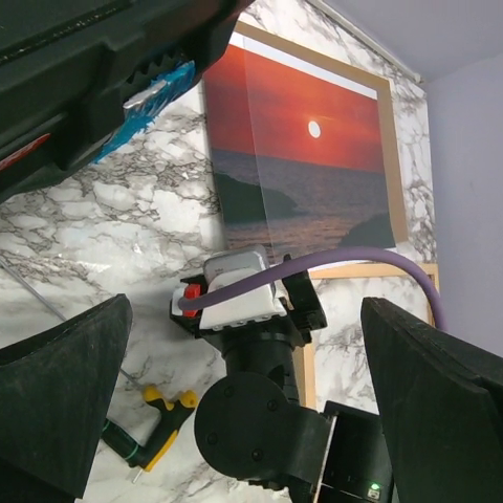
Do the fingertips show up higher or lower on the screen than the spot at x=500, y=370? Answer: higher
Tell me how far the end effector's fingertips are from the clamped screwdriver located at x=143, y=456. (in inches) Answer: 11.0
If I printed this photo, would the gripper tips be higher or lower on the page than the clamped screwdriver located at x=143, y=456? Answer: higher
